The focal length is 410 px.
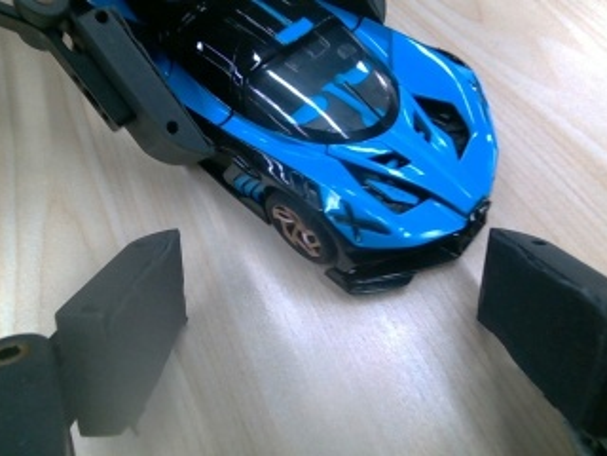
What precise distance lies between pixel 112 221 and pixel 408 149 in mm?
85

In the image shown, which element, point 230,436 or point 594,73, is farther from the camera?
point 594,73

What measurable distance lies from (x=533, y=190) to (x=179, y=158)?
100 mm

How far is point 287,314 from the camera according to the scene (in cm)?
10.4

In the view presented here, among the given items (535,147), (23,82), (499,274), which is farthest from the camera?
(23,82)

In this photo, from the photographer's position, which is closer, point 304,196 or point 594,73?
point 304,196

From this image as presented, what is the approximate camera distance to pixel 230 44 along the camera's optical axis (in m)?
0.11

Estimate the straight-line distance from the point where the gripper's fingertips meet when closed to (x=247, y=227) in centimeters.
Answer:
2.4

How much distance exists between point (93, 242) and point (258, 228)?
1.85 inches

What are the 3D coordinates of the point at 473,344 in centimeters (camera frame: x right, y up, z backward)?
(4.1, -2.8, -10.0)

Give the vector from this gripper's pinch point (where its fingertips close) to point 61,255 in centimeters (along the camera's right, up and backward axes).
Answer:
(-7.4, -0.1, -0.1)

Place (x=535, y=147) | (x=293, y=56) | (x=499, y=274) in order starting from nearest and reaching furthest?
(x=499, y=274) → (x=293, y=56) → (x=535, y=147)

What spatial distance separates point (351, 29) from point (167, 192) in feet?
0.23

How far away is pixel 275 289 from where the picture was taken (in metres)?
0.11

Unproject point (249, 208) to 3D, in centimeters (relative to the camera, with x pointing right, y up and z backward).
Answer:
(-1.5, 0.5, -11.0)

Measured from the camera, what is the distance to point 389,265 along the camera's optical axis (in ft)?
0.33

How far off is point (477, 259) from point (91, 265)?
104 mm

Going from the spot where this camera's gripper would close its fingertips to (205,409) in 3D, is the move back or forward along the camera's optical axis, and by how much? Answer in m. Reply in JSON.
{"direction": "back", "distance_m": 0.019}

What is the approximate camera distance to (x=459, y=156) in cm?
10.4

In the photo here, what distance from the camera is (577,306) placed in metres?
0.07

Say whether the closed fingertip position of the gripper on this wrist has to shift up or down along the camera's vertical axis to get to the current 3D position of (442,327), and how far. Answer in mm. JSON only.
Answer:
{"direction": "down", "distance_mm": 18}

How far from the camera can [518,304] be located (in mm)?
79

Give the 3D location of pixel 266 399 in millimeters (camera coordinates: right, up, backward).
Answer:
(-9, -39, -94)

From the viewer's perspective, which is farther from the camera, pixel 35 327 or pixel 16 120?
pixel 16 120

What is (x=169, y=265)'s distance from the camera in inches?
3.11

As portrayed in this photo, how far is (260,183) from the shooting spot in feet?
0.33

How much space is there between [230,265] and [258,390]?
0.109 feet
